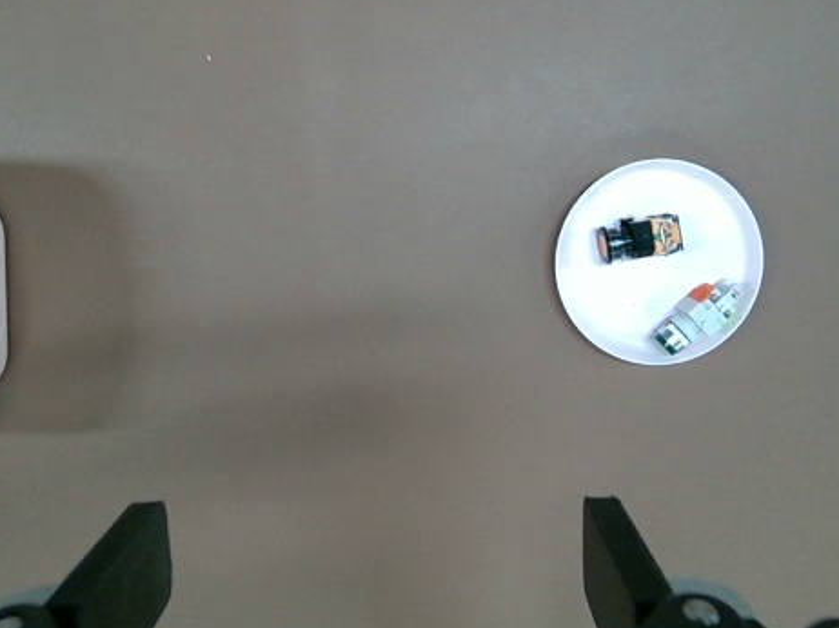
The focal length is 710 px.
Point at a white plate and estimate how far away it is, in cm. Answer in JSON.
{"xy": [618, 304], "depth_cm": 64.2}
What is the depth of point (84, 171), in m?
0.648
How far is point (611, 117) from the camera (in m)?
0.632
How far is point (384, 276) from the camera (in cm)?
65.0
